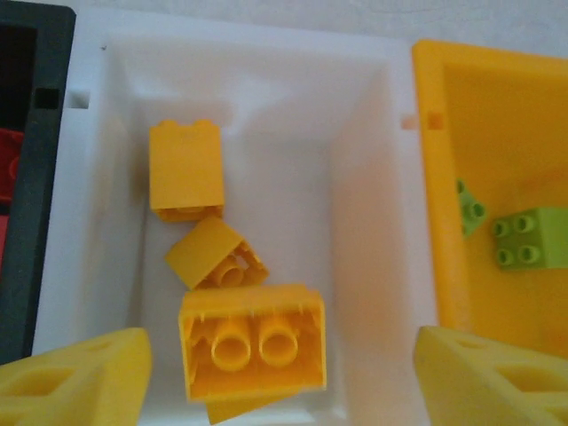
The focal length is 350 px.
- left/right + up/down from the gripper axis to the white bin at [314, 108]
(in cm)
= right: 1.5; up: 4.6
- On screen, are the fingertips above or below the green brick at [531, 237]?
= below
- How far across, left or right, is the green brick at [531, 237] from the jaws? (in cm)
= right: 13.2
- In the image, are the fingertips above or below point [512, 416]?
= above
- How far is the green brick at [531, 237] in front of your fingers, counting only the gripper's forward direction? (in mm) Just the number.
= 89
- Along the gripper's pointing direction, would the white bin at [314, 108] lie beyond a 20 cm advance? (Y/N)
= N
